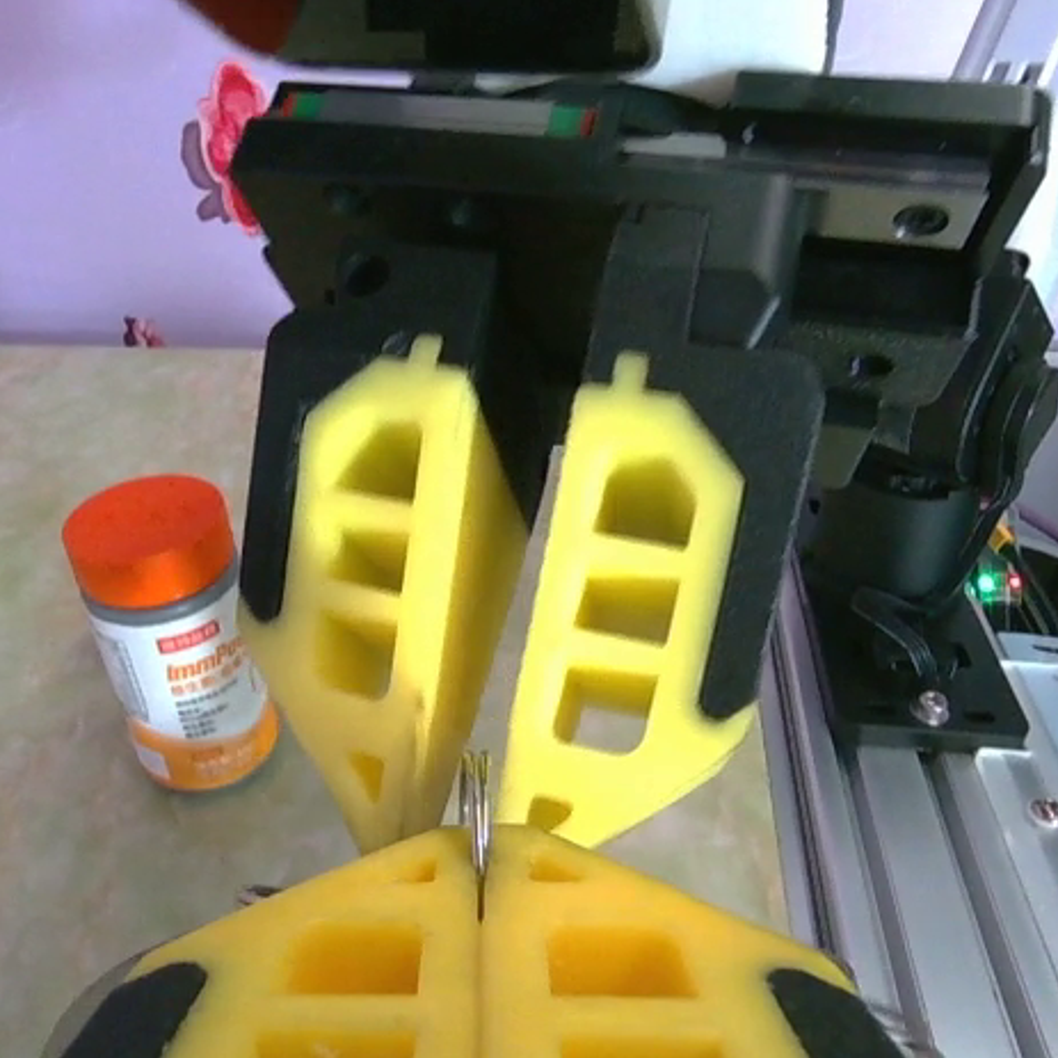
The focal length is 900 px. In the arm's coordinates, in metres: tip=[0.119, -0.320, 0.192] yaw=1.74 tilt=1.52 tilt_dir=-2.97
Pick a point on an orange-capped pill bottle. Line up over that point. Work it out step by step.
Orange-capped pill bottle: pixel (147, 542)
Going straight down, the gripper lands: below the picture
Gap right in the picture ~ -0.108 m
Gap up in the picture ~ 0.166 m
Picture right, in the arm's axes = (cos(yaw), sin(yaw)) = (cos(1.74), sin(1.74)) = (-0.168, 0.986)
Picture up, in the arm's axes = (-sin(yaw), cos(yaw)) = (-0.986, -0.168)
Move = gap right * picture right + gap up * picture up = -0.108 * (-0.168, 0.986) + 0.166 * (-0.986, -0.168) = (-0.146, -0.134) m
Target = tip + move = (0.119, -0.320) + (-0.146, -0.134) = (-0.027, -0.454) m
Distance to move = sqrt((-0.146)**2 + (-0.134)**2) = 0.198 m
Already lined up (within 0.02 m)? 0.198 >= 0.02, so no
